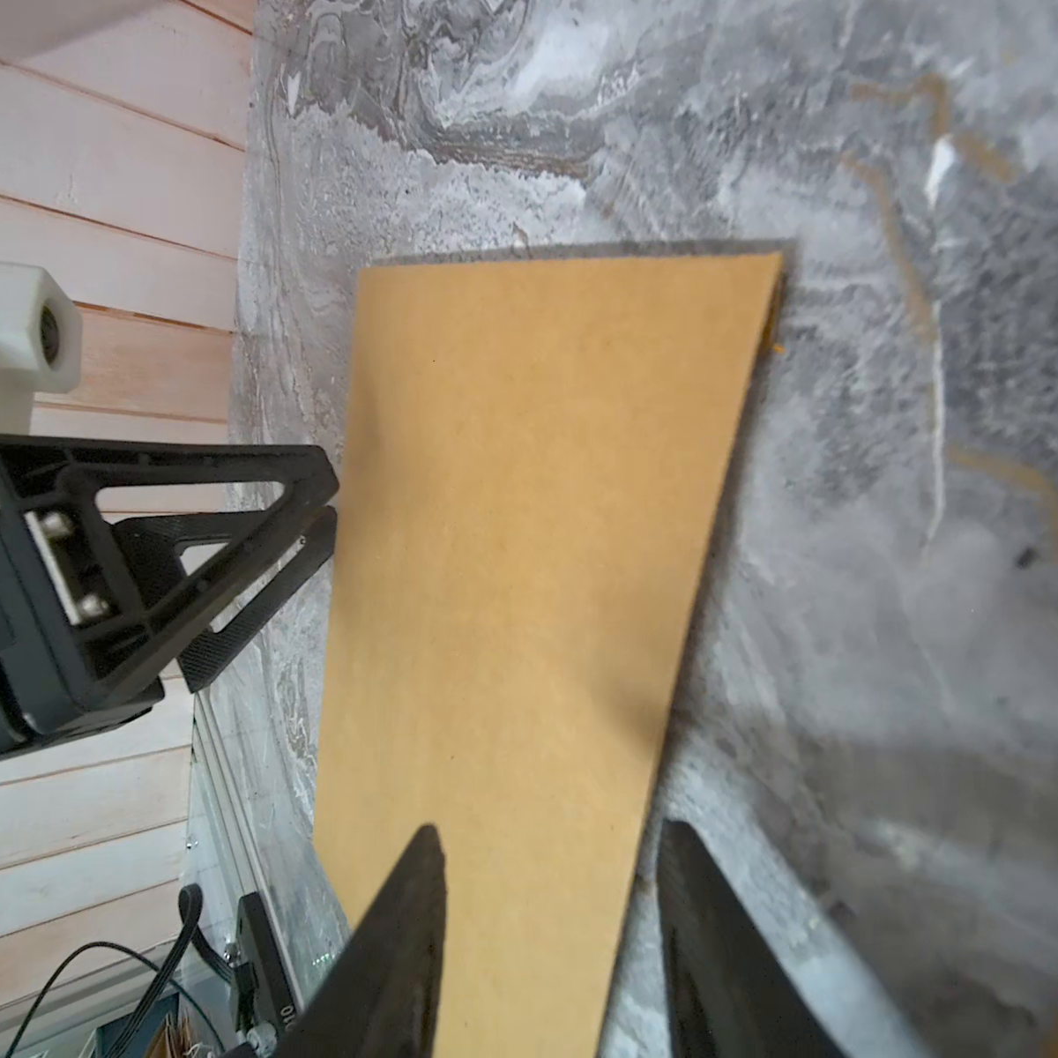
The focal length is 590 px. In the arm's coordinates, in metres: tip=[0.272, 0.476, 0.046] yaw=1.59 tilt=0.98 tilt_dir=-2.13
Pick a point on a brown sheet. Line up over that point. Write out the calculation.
Brown sheet: at (547, 383)
Spot straight below the gripper: (682, 805)
Offset right in the picture ≈ -0.036 m
Offset up in the picture ≈ 0.082 m
Picture right, in the arm's axes = (cos(yaw), sin(yaw)) = (cos(1.59), sin(1.59)) = (-0.019, 1.000)
Picture up, in the arm's axes = (-sin(yaw), cos(yaw)) = (-1.000, -0.019)
Move = offset right · picture right + offset up · picture up = -0.036 · (-0.019, 1.000) + 0.082 · (-1.000, -0.019) = (-0.081, -0.038) m
New position = tip + move = (0.272, 0.476) + (-0.081, -0.038) = (0.191, 0.438) m
Length of the move = √((-0.081)² + (-0.038)²) = 0.089 m
Lined up already (within 0.02 m)? 0.089 ≥ 0.02, so no
